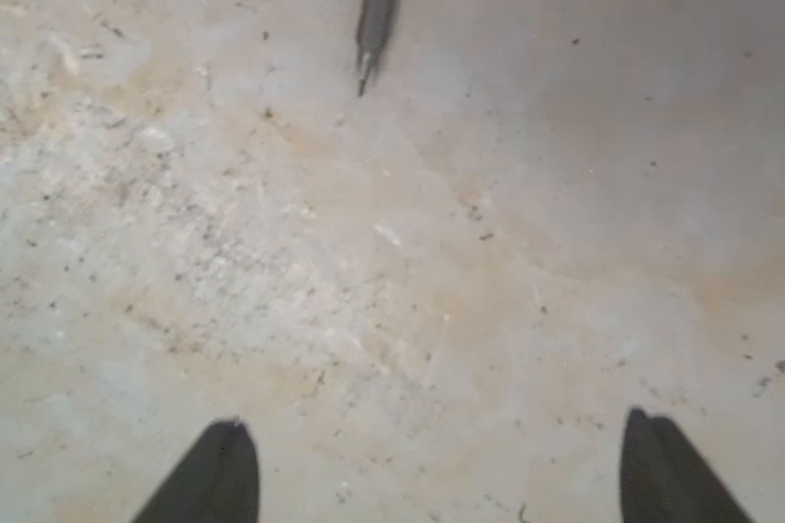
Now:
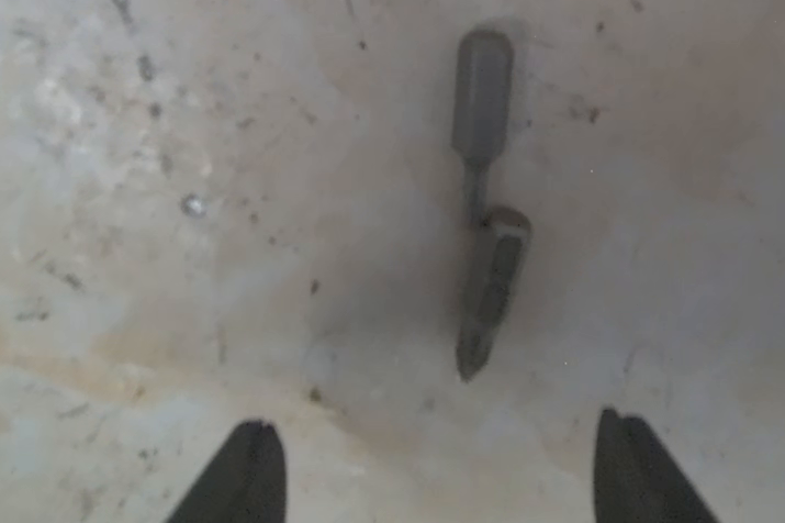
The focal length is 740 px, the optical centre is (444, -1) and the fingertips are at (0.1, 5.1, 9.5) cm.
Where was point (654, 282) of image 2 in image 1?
[480, 32]
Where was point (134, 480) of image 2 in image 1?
[154, 175]
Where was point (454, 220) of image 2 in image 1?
out of view
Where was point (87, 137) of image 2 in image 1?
out of view
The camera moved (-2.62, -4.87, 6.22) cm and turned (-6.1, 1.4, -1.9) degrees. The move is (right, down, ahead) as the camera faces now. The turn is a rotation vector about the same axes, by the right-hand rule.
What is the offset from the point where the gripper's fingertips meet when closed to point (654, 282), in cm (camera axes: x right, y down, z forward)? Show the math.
In image 1: (480, 32)
Lens distortion: small
Without the rotation = (480, 32) rotated by (6.1, -1.4, 1.9) degrees = (462, -46)
Parallax in y = -46 - 282 = -328 px
Pixels from centre = -46 - (-1) = -45 px
Depth = (focal length · move down - pixels from centre · move ahead) / parallax = (740 · (-4.87) - (-45) · 6.22) / (-328) = (-3603.8 - (-279.9)) / (-328) = -3323.9 / (-328) = 10.1 cm
Right of the camera ≈ 2.9 cm
Down from the camera ≈ 3.6 cm
From the fingertips = (right, down, depth) - fingertips = (2.9, 3.6, 10.1) - (0.1, 5.1, 9.5) = (2.8, -1.5, 0.6) cm
Between the fingers? maybe
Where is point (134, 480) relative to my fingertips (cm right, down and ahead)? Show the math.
In image 1: (154, 175)
Lens distortion: small
Without the rotation = (154, 175) rotated by (6.1, -1.4, 1.9) degrees = (134, 85)
Parallax in y = 85 - 480 = -395 px
Pixels from centre = 85 - (-1) = 86 px
Depth = (focal length · move down - pixels from centre · move ahead) / parallax = (740 · (-4.87) - 86 · 6.22) / (-395) = (-3603.8 - 534.92) / (-395) = -4138.72 / (-395) = 10.5 cm
Right of the camera ≈ -4.4 cm
Down from the camera ≈ 6.4 cm
From the fingertips = (right, down, depth) - fingertips = (-4.4, 6.4, 10.5) - (0.1, 5.1, 9.5) = (-4.5, 1.3, 1.0) cm
Between the fingers? maybe
